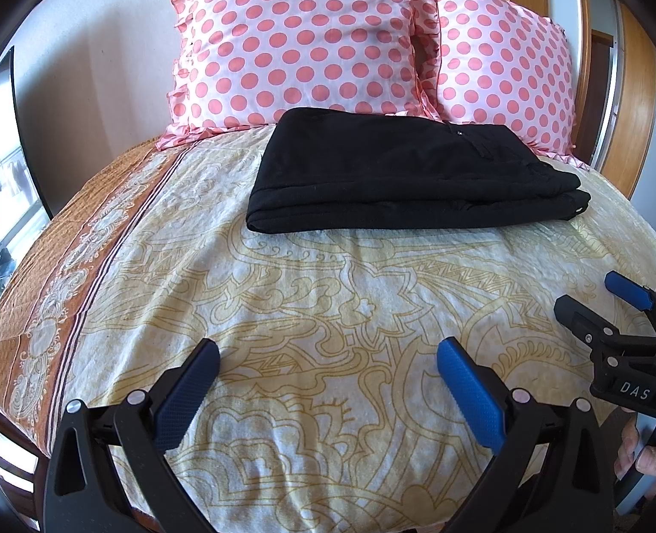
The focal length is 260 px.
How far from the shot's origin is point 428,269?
0.15 metres

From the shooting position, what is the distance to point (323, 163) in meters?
0.21

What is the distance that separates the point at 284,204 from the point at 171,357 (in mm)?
112

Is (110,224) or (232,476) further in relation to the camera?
(110,224)

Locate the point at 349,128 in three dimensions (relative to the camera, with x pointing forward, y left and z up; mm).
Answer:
(265, -24, 154)

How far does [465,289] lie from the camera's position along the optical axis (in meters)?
0.14

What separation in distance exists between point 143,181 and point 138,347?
0.860 ft

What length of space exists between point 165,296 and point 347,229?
12.4 centimetres

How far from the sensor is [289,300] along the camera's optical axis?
5.28 inches

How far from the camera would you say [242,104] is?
0.35 meters

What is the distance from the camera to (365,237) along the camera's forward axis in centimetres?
17.1

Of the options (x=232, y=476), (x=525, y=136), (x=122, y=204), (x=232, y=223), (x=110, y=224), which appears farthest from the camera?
(x=525, y=136)

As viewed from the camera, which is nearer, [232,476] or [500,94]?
[232,476]

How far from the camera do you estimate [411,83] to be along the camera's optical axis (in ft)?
1.21

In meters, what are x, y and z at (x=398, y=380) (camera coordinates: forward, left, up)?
(0.103, -0.030, -0.049)

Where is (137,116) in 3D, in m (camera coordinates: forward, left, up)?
(0.433, 0.457, 0.363)

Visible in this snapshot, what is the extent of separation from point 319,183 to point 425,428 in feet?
0.51

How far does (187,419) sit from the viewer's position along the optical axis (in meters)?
0.07

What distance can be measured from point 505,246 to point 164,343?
22.8cm

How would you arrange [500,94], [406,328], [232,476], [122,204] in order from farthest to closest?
[500,94] > [122,204] > [406,328] > [232,476]

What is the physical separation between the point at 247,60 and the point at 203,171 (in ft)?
0.76

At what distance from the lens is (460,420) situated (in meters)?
0.09

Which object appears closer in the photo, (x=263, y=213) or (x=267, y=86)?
(x=263, y=213)
